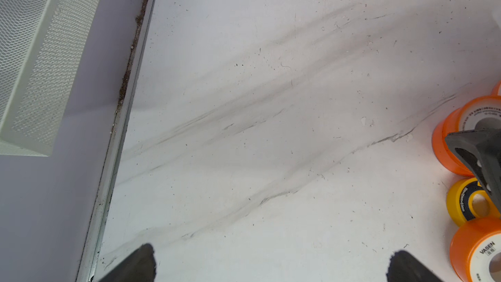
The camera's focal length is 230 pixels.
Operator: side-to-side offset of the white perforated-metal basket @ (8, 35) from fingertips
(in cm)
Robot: left: 18.5 cm
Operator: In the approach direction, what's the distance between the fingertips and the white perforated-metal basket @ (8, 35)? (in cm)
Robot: about 10.6 cm
